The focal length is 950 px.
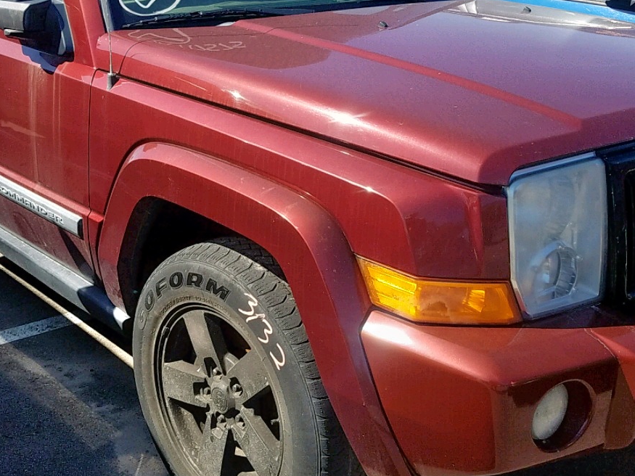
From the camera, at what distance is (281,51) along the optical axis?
2.57 m

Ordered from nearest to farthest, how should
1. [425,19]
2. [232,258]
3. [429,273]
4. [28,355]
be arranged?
[429,273]
[232,258]
[425,19]
[28,355]

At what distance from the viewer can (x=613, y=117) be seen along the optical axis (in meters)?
2.21

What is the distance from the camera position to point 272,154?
7.33 ft

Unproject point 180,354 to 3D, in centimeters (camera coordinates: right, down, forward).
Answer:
(-40, 34, 277)

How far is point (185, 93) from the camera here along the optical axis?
2.51 meters

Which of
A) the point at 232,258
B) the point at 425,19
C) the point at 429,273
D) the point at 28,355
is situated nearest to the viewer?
the point at 429,273

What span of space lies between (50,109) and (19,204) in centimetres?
46

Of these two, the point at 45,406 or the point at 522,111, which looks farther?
the point at 45,406

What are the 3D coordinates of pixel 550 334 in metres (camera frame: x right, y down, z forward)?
(0.50, 0.20, 2.08)

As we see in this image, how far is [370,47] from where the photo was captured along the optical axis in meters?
2.59

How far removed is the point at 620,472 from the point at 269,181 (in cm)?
155

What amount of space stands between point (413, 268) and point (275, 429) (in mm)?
749

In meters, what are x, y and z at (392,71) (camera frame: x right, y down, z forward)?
(0.19, -0.42, 2.39)

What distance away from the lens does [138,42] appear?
2.71 metres

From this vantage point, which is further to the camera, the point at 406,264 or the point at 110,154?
the point at 110,154

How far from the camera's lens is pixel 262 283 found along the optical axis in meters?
2.32

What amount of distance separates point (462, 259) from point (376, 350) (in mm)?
271

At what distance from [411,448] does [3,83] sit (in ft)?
6.21

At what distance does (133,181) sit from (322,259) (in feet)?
2.53

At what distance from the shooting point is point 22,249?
340cm

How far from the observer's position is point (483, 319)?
207 cm

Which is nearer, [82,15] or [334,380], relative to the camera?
[334,380]
